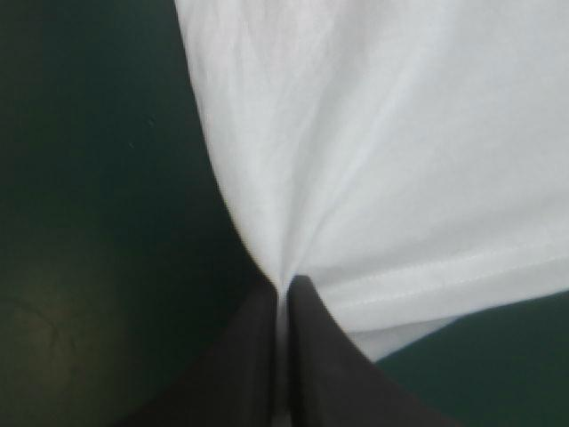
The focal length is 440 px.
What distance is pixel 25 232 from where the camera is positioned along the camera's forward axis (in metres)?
0.179

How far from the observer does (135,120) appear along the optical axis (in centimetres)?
18.5

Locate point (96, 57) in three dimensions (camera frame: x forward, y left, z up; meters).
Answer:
(0.186, 0.077, 0.056)

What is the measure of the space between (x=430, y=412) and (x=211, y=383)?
3.2 centimetres

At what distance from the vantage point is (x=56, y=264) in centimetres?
17.9

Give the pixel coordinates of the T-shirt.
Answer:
(391,160)

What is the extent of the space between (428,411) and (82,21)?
0.192 meters

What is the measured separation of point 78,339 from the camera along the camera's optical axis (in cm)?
17.7

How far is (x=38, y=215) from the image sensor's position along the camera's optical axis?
18.0 centimetres

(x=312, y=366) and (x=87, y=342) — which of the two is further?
(x=87, y=342)

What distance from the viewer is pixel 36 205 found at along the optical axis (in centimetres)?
18.0

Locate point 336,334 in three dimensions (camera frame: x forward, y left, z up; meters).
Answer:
(0.087, -0.011, -0.028)

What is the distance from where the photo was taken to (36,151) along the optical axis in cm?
18.2

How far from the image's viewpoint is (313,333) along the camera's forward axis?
86 millimetres

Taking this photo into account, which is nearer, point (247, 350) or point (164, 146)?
point (247, 350)

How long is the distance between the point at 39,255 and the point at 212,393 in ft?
0.467
